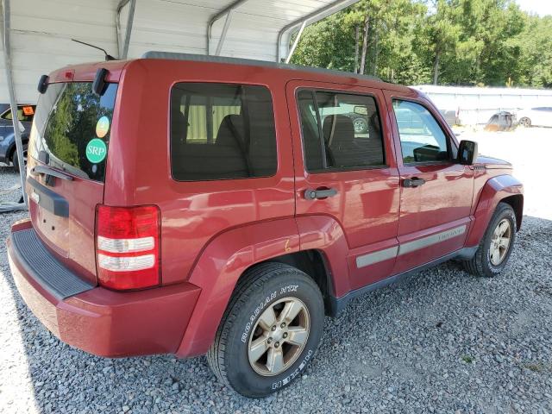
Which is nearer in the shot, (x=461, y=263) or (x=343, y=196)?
(x=343, y=196)

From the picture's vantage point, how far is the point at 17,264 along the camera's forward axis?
2.50 metres

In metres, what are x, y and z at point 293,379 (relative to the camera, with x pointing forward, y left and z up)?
(2.64, -0.11, -1.08)

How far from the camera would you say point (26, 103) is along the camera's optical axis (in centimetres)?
744

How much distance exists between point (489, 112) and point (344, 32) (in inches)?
517

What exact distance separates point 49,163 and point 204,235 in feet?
3.60

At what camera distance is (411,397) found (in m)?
2.57

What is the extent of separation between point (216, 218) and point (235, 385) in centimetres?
97

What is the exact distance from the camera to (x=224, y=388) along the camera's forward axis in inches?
102

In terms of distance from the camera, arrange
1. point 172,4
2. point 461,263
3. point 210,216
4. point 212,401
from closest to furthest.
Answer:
point 210,216 → point 212,401 → point 461,263 → point 172,4

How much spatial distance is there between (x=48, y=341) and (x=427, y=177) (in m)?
3.03

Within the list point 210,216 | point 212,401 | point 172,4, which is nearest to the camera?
point 210,216

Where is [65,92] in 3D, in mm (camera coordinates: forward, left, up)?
(2459, 1225, 667)

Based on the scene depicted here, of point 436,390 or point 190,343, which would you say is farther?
point 436,390

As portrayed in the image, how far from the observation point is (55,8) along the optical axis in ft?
21.5

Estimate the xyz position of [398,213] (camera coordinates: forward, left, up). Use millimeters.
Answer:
(3066, -888, -47)

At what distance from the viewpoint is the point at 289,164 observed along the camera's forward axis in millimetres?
2430

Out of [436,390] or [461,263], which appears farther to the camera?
[461,263]

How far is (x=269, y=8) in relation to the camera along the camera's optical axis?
25.1 feet

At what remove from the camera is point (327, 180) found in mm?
2598

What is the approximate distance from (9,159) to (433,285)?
29.0 ft

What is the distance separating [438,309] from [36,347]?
124 inches

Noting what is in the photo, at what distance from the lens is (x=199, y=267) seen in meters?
2.10
